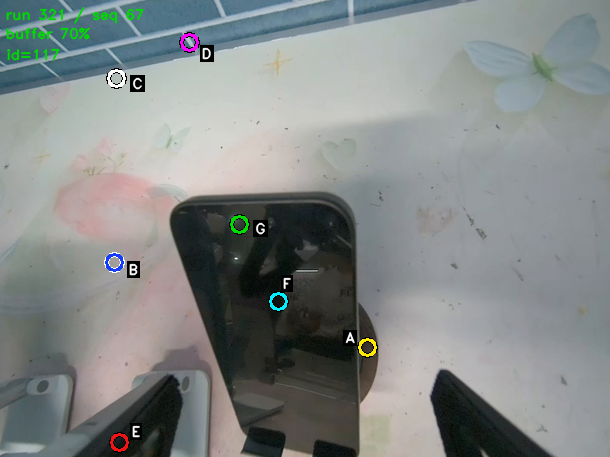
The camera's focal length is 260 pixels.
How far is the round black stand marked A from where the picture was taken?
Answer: The distance between the lens and the round black stand marked A is 18.4cm.
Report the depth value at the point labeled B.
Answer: Looking through the camera, the point labeled B is about 26.7cm away.
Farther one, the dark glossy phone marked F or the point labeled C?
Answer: Given the dark glossy phone marked F and the point labeled C, the farther one from the lens is the point labeled C.
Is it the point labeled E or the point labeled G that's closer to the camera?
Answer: Looking at the point labeled E and the point labeled G, the camera sits closer to the point labeled E.
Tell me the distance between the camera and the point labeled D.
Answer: The z-distance from the camera to the point labeled D is 36.3cm.
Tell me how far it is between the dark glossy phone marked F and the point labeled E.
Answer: Going straight from the dark glossy phone marked F to the point labeled E covers 5.8cm.
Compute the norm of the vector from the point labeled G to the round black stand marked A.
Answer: The direct distance between the point labeled G and the round black stand marked A works out to 14.2cm.
